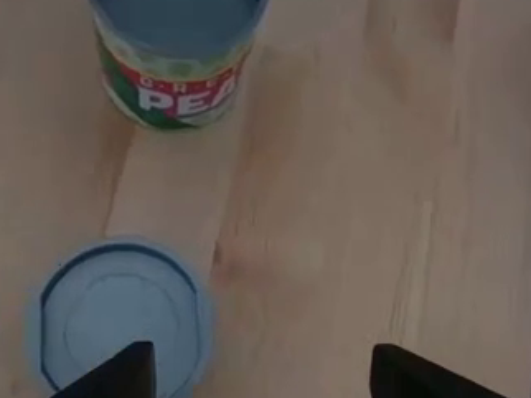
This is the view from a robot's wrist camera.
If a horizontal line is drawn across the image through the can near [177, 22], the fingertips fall below it.
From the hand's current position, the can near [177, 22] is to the left.
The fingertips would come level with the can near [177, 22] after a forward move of 4 inches.
